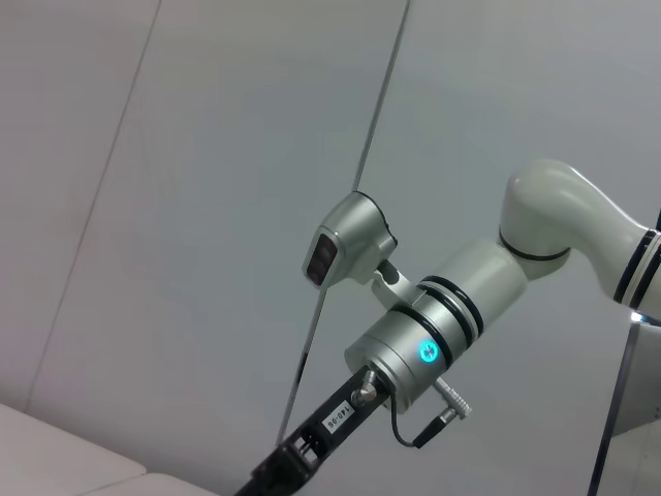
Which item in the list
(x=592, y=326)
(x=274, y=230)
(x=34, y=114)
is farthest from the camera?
(x=34, y=114)

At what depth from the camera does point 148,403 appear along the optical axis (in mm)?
896

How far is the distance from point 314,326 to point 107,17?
1.960 ft

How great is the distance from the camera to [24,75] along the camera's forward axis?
1.028 meters

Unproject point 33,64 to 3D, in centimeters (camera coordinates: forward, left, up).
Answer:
(102.8, 46.9, 30.4)

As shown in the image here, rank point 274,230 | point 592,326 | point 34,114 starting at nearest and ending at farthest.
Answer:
1. point 592,326
2. point 274,230
3. point 34,114

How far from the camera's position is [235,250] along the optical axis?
0.898 metres

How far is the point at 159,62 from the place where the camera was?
0.973 meters

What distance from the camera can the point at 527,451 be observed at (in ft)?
2.554

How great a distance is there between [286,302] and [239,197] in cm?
16.9

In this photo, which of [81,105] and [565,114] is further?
[81,105]

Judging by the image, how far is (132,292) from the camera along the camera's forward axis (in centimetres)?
92.8

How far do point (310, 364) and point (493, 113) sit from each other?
415 mm

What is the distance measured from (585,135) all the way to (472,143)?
13.9 centimetres

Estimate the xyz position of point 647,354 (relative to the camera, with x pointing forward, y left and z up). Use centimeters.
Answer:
(194.0, -98.7, -31.4)

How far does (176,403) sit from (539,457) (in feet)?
1.591

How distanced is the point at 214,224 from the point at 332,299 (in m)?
0.207

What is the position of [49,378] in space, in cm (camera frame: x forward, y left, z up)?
(94.1, 40.7, -18.7)

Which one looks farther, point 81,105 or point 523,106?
point 81,105

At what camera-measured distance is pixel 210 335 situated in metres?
0.890

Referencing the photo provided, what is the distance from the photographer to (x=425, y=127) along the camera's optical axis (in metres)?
0.859

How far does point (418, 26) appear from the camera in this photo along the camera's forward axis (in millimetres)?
882
